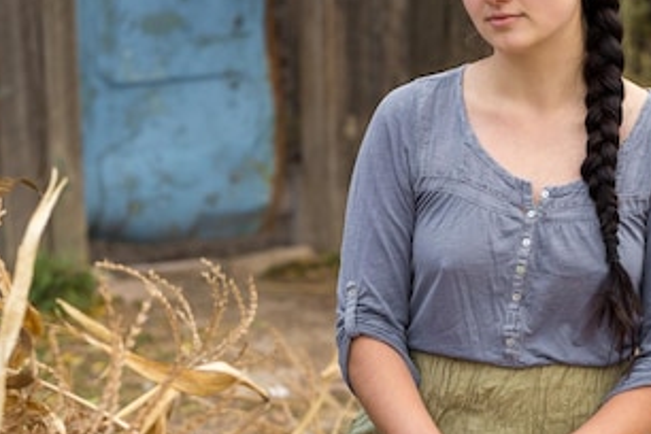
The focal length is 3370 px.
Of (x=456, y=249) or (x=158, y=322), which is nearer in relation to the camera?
(x=456, y=249)

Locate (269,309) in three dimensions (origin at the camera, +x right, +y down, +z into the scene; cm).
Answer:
(-20, 33, 1192)

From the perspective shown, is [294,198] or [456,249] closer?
[456,249]

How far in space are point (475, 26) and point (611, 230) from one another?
42 cm

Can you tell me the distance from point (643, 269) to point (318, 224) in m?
8.32

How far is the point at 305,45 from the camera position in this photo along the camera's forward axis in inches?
524

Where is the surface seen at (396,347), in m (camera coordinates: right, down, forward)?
(0.11, 0.20, 5.18)

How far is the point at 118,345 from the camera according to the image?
4.49m

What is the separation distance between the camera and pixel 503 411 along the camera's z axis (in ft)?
16.8

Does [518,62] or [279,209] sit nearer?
[518,62]

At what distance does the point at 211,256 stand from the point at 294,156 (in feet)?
2.39

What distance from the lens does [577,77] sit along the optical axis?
5.26 metres

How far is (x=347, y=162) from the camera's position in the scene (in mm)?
13467

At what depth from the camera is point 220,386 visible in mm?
4650

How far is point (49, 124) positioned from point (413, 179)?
254 inches

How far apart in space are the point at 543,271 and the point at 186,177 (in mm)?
8122

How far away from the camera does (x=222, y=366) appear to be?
4.62 meters

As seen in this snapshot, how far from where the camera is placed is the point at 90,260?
1261cm

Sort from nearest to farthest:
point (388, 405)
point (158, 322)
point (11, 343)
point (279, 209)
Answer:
point (11, 343) < point (388, 405) < point (158, 322) < point (279, 209)

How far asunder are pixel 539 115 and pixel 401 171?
0.76 feet

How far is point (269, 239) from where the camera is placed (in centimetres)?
1358

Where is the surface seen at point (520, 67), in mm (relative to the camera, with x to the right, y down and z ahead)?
(303, -233, 5245)

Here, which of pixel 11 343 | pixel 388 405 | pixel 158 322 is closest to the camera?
pixel 11 343
